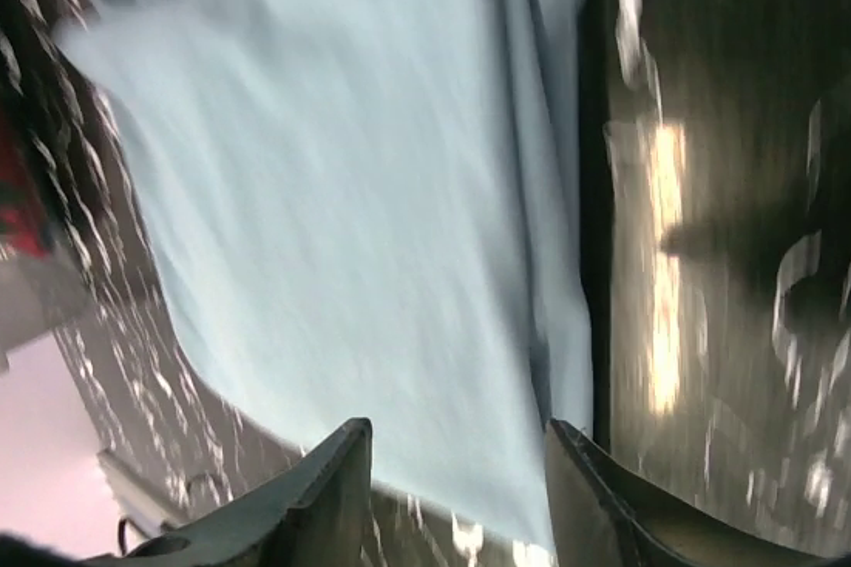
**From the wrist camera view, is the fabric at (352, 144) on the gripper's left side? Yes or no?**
Yes

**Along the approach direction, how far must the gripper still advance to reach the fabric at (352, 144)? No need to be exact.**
10 cm

